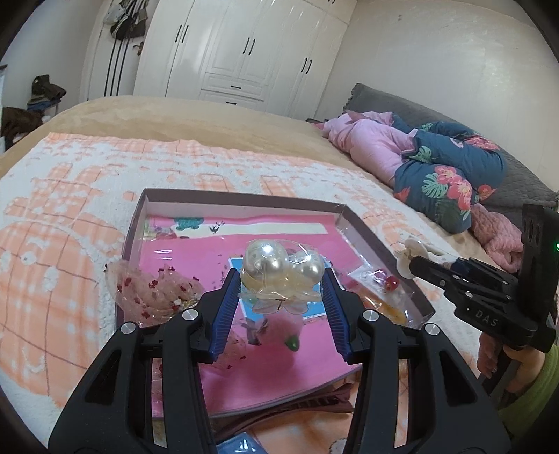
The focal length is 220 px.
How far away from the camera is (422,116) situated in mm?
1278

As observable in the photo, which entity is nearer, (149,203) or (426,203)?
(149,203)

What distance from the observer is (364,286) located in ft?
0.739

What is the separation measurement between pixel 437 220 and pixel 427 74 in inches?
67.56

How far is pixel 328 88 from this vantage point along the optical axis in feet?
8.023

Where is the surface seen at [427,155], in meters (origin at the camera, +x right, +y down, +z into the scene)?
(0.561, -0.252, 0.647)

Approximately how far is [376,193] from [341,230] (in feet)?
1.104

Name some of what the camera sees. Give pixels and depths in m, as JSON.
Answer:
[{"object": "bagged pearl hair ornament", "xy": [280, 271], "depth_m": 0.099}]

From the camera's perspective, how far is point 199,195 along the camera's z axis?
0.244 m

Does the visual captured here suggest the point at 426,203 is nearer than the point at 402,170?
Yes

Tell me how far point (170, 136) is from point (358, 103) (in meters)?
1.946

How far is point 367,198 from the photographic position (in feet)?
1.682

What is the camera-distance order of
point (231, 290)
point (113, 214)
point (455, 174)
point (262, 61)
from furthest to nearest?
1. point (262, 61)
2. point (455, 174)
3. point (113, 214)
4. point (231, 290)

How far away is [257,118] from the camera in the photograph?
1.114 m

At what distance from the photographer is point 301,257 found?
0.106m

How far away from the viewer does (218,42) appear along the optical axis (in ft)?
5.483

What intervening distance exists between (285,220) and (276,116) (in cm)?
145.9

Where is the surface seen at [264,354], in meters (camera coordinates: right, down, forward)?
(-0.012, 0.104, 0.147)
